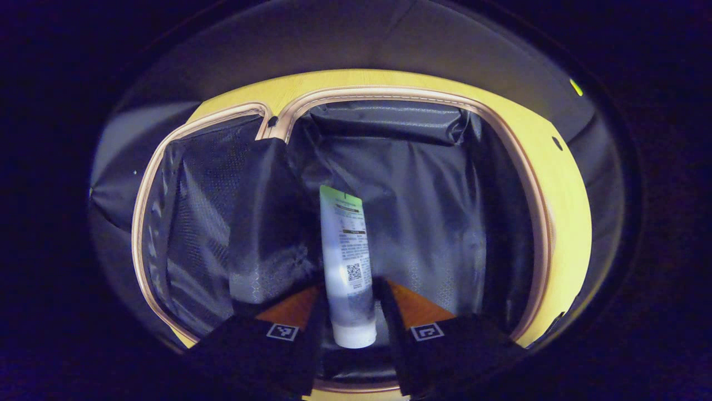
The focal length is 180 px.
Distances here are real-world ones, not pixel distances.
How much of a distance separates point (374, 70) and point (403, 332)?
1.293 feet

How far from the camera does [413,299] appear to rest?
10.5 centimetres

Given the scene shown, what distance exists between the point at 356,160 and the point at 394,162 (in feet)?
0.138

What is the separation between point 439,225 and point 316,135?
6.73 inches

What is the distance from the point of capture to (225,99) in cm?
24.3

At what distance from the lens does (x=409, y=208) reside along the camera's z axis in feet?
0.580

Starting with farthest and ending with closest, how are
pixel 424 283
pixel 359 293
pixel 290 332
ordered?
1. pixel 424 283
2. pixel 359 293
3. pixel 290 332

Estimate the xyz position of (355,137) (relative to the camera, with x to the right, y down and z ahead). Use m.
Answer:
(0.000, -0.085, 0.186)

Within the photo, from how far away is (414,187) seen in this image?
0.595 feet

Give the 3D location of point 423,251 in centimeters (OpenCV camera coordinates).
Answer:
(6.9, 5.4, 16.6)

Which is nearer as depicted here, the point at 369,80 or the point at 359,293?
the point at 359,293

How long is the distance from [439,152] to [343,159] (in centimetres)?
11.5

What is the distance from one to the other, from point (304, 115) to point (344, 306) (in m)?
0.189

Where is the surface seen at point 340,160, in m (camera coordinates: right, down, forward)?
(-0.015, -0.052, 0.182)

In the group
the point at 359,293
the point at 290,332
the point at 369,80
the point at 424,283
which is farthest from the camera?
the point at 369,80

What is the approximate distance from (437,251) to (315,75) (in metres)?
0.372

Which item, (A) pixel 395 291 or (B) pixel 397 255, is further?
(B) pixel 397 255

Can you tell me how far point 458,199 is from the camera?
17.8cm

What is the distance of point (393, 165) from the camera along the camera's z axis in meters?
0.185

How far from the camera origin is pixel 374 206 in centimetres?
17.7

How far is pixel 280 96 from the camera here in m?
0.230

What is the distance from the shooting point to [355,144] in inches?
7.33
